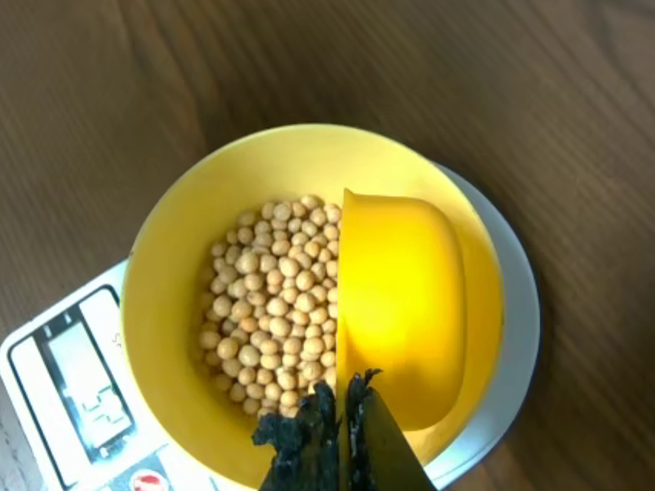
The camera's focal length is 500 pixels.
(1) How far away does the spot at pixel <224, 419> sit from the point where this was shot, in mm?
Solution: 171 mm
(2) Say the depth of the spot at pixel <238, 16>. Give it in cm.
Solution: 29.9 cm
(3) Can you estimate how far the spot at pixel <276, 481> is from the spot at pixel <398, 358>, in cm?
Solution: 4.5 cm
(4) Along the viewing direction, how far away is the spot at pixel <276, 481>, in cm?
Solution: 6.7 cm
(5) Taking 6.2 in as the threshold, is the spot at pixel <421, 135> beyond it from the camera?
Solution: Yep
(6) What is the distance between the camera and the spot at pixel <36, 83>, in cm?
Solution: 28.4 cm
